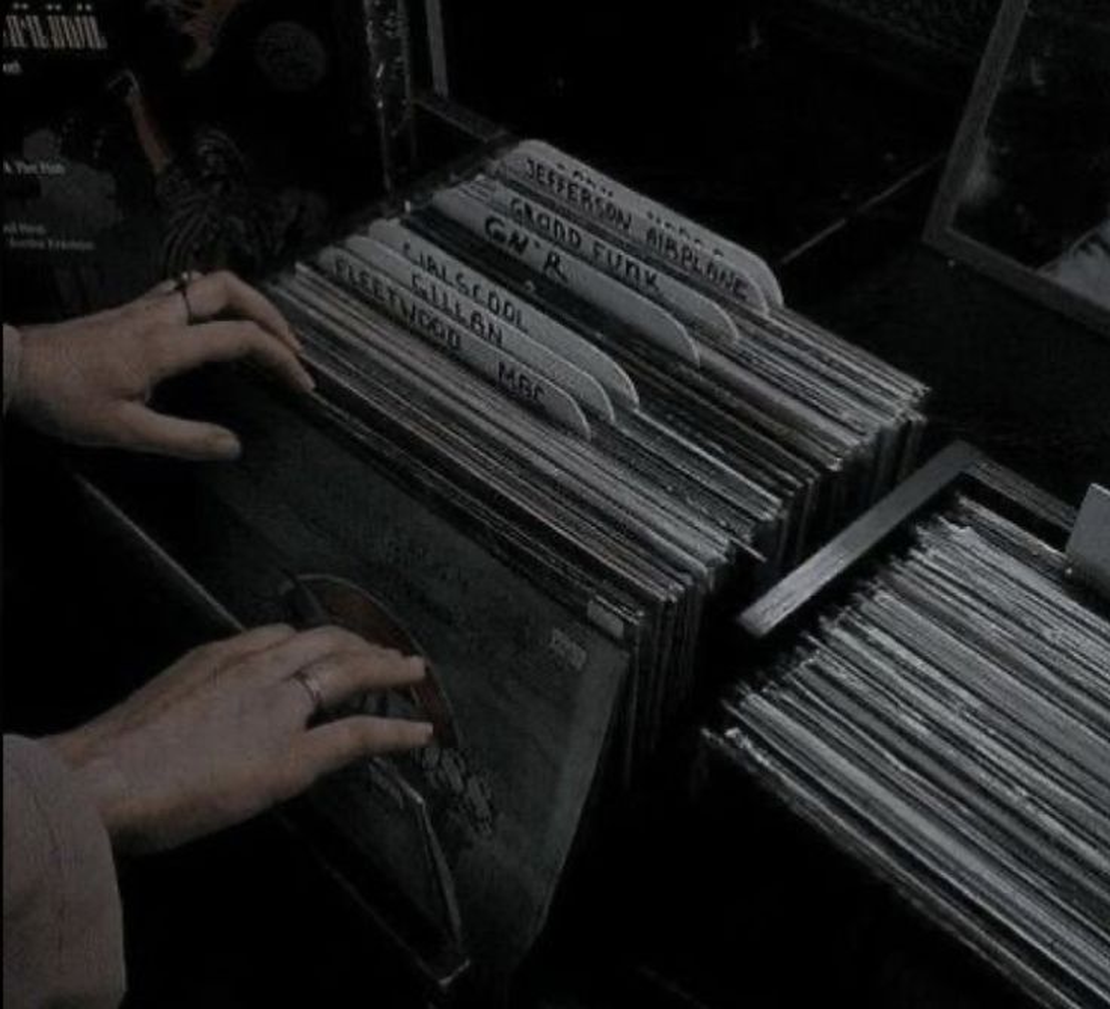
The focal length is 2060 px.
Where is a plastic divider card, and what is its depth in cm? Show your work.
Position in the image: (644, 225)
Edge pixels: (505, 153), (780, 297)
Size in the image = sqrt((780 - 505)^2 + (297 - 153)^2) = 310 px
Physical size ≈ 18.0 cm
Distance = focal length * physical size / size in the image = 2060 * 18.0 / 310 = 119.6 cm
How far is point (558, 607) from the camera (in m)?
1.026
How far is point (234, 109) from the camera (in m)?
1.330
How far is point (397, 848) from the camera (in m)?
1.206
